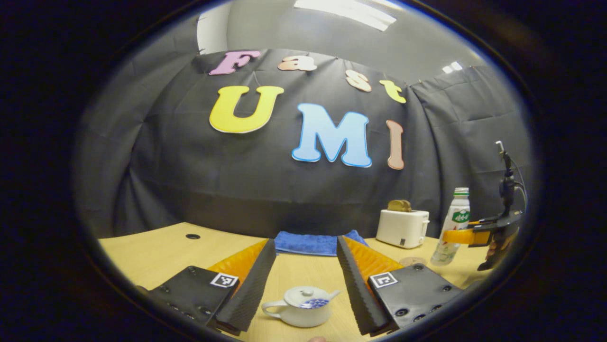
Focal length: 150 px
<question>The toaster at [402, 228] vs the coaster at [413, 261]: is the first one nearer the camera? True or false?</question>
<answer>false</answer>
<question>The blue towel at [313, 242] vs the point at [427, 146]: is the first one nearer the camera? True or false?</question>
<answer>true</answer>
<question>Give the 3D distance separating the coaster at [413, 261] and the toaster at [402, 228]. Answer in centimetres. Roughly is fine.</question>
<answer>Close to 20 cm.</answer>
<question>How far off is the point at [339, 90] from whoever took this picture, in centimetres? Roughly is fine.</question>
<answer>The camera is 79 cm from the point at [339, 90].</answer>
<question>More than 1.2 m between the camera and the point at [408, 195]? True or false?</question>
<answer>false</answer>
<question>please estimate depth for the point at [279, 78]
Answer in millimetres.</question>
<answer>Estimated at 740 mm.</answer>
